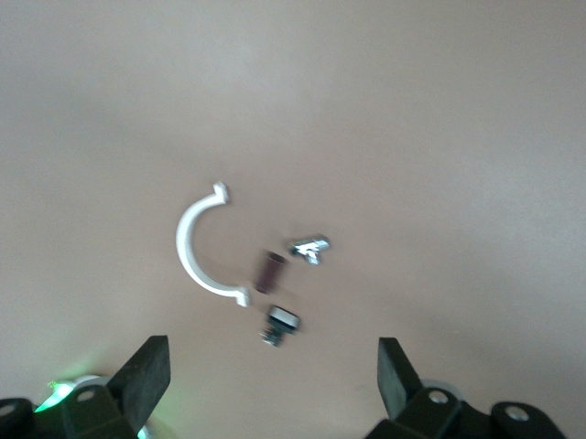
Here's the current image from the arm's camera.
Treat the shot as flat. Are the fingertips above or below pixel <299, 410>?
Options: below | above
above
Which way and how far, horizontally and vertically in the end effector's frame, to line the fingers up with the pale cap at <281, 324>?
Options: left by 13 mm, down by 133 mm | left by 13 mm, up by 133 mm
left by 13 mm, down by 133 mm
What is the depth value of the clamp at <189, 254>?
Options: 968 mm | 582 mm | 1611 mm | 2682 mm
582 mm
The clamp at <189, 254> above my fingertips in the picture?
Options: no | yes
yes
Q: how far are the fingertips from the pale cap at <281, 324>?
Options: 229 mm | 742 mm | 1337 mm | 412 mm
412 mm
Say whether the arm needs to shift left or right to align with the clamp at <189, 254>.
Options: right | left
left
